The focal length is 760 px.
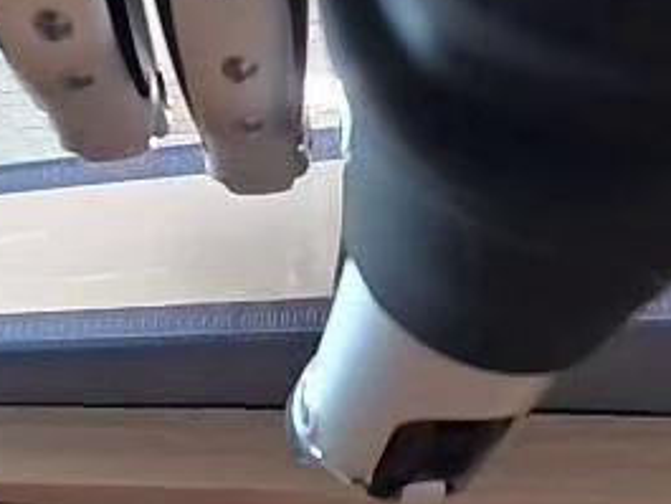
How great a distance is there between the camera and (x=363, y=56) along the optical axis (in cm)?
6.0

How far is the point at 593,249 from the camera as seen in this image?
0.061 metres

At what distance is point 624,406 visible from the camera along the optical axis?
0.495 ft

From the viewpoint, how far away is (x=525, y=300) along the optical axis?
6.7 centimetres

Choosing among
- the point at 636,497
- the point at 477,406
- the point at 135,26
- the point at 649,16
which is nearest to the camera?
the point at 649,16

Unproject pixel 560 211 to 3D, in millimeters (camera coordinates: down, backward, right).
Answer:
(-3, -59, 17)

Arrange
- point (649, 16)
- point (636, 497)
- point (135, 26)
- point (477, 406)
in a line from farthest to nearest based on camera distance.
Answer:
point (636, 497) > point (135, 26) > point (477, 406) > point (649, 16)

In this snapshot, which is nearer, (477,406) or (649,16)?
(649,16)

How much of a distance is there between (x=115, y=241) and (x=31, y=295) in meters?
0.018

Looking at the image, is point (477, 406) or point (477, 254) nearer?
point (477, 254)

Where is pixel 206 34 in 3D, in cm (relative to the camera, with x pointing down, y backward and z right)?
(-2.9, -10.3, -1.7)

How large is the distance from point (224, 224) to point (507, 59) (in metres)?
0.086

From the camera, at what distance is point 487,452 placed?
0.101m

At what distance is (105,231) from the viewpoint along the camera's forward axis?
0.461 feet

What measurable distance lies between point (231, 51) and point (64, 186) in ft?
0.188

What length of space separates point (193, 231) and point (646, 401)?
0.297ft

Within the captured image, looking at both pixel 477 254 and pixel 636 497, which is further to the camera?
pixel 636 497

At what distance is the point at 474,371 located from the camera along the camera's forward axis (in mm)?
78

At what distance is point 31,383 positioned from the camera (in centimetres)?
15.9

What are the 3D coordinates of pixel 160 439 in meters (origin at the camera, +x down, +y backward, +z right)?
(0.041, -0.169, -0.038)

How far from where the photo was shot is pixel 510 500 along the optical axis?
0.534 feet

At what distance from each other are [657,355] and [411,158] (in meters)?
0.076
